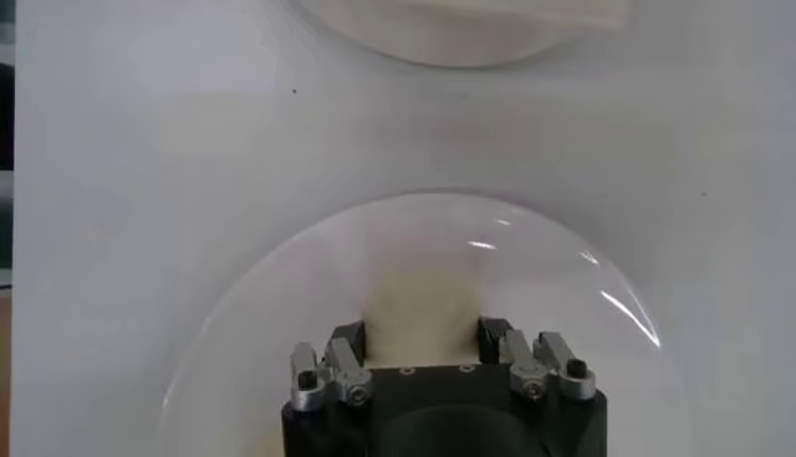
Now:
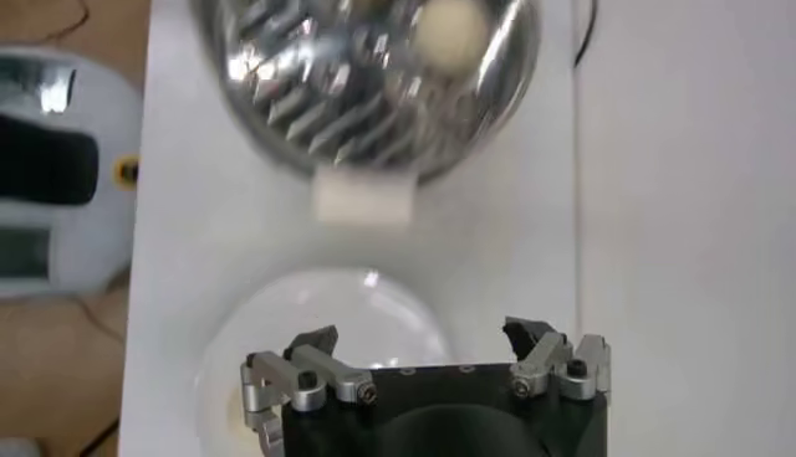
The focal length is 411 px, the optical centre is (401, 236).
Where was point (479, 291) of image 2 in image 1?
[706, 230]
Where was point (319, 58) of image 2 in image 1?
out of view
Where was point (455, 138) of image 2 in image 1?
out of view
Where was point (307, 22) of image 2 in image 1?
out of view
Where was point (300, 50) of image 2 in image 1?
out of view
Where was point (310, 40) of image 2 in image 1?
out of view
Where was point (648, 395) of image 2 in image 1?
out of view
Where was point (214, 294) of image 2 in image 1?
[193, 258]
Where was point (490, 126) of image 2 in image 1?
out of view
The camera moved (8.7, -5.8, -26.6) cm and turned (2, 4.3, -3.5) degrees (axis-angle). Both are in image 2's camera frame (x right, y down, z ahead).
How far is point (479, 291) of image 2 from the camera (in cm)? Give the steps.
In image 1: (706, 230)
Lens distortion: small
With the camera's turn undone = (706, 230) rotated by (-2, -4.3, 3.5) degrees = (660, 261)
Disparity in x = 660 - 479 = 181 px
Pixels from centre = 660 - 401 = 259 px
Depth = (focal length · move right - pixels from centre · move ahead) / disparity = (411 · 8.7 - 259 · (-26.6)) / 181 = (3575.7 - (-6889.4)) / 181 = 10465.1 / 181 = 57.8 cm
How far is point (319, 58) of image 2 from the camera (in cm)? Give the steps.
In image 1: out of view, so can't triangulate
Depth by eye ≈ 39.5 cm
